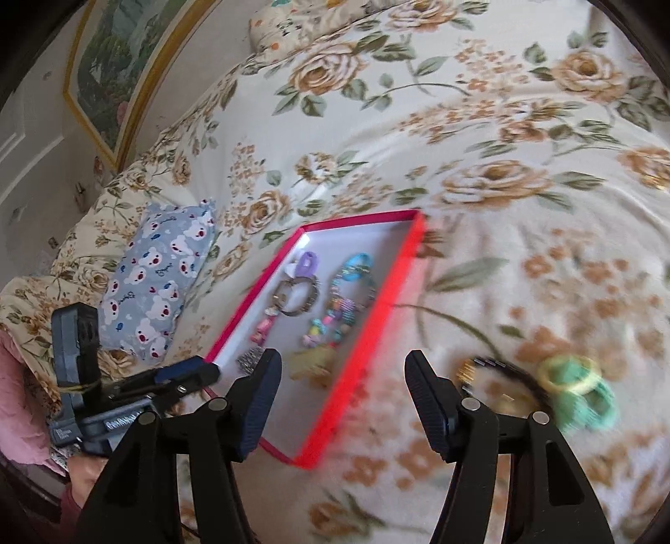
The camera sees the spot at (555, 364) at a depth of 10.7 cm.
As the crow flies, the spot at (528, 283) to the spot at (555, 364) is 7.7 cm.
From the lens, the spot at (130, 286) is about 52.7 cm away.
